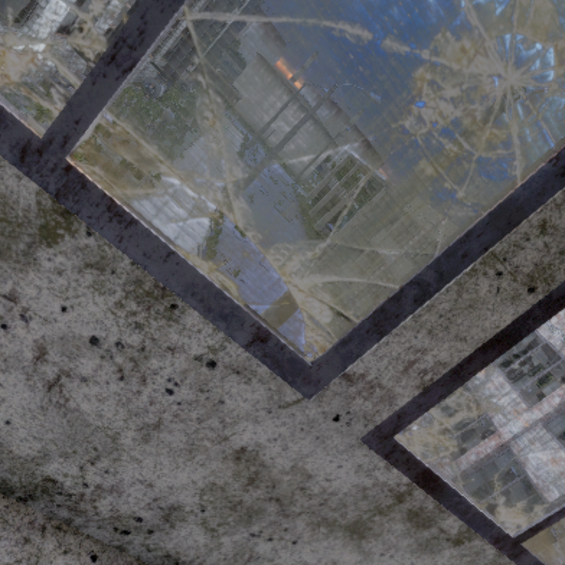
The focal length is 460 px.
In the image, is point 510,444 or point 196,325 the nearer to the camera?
point 196,325

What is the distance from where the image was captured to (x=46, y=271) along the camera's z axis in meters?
1.05

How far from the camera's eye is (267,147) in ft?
238

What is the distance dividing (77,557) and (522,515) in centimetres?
2814

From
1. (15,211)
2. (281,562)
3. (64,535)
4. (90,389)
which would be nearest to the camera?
(15,211)

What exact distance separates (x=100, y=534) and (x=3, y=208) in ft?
3.19

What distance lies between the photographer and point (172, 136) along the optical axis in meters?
27.8

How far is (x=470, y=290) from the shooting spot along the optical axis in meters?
1.09

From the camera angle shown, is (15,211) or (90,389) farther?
(90,389)

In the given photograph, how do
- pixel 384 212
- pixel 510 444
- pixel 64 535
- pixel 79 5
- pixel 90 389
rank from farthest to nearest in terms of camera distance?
pixel 79 5 > pixel 510 444 > pixel 384 212 > pixel 64 535 > pixel 90 389

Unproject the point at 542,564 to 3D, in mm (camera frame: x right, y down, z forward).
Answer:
(968, 1046, 1512)

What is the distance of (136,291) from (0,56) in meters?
17.1

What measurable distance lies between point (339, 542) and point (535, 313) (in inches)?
37.4

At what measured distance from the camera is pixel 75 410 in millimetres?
1182

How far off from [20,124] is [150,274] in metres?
0.35

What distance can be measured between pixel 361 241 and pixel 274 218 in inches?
1101

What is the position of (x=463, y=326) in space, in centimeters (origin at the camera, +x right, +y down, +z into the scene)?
(46, 11, 113)

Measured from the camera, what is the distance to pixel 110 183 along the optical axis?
1507 centimetres

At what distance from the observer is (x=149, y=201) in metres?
18.3

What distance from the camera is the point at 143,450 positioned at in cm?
124

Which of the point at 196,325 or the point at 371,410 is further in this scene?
the point at 371,410

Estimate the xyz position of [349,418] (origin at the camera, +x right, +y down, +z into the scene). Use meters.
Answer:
(0.19, 0.38, 1.22)

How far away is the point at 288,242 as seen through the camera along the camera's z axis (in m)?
33.7
